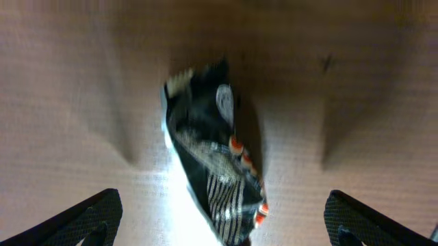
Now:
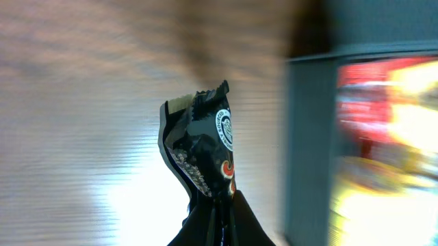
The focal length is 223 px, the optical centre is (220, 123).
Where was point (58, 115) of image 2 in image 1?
[69, 70]
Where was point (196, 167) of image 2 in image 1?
moved
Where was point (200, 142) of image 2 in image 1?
moved
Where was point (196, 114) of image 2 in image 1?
on the gripper
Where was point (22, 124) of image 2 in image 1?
[11, 81]
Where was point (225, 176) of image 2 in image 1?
moved
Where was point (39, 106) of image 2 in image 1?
[34, 49]
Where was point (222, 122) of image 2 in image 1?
moved
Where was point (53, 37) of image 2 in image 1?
out of view
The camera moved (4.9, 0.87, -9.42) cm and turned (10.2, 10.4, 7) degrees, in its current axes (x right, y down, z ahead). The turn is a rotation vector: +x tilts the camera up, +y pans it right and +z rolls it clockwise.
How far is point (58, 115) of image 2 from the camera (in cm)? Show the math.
In image 1: (69, 70)
Lens distortion: small
Corrected for the turn = (69, 70) rotated by (-10.2, -10.4, -7) degrees = (1, 129)
Parallax in x = 1 - 58 = -57 px
Pixels from centre = 1 - 220 = -219 px
Depth = (focal length * move right - pixels from centre * move ahead) / parallax = (223 * 4.9 - (-219) * (-9.42)) / (-57) = (1092.7 - 2062.98) / (-57) = -970.28 / (-57) = 17.0 cm
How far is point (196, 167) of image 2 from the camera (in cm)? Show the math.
In image 1: it moved, so can't triangulate
Depth: about 7.3 cm
